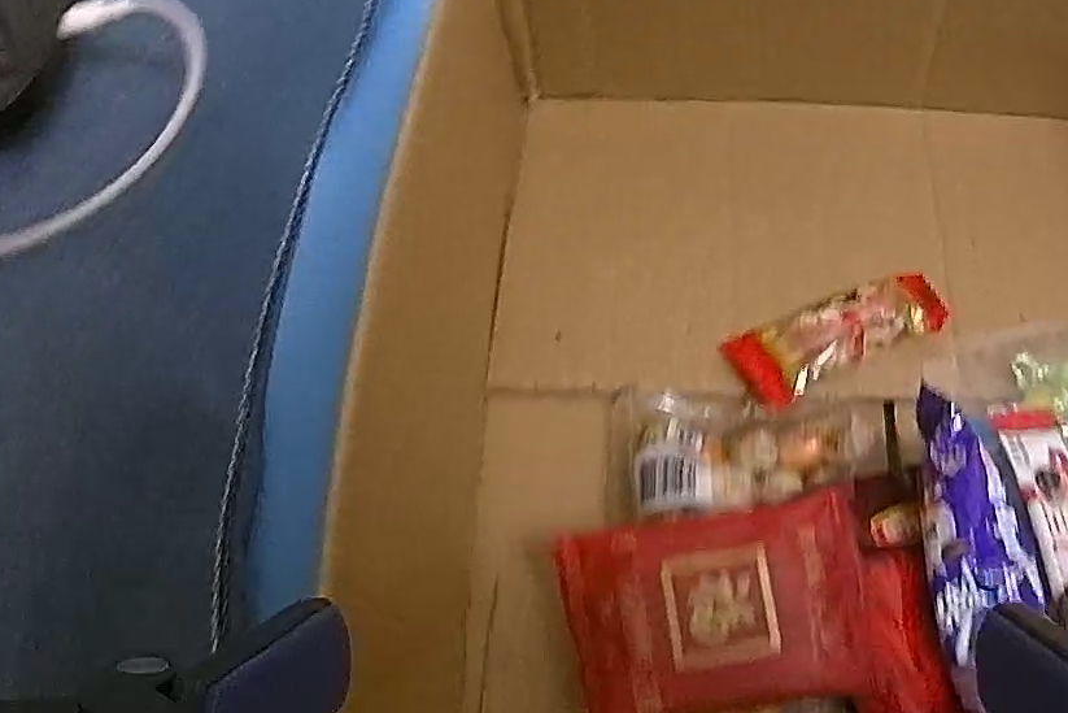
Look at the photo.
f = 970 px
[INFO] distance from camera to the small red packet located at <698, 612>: 24.8 cm
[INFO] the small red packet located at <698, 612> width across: 5.2 cm
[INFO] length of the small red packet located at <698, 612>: 7.9 cm
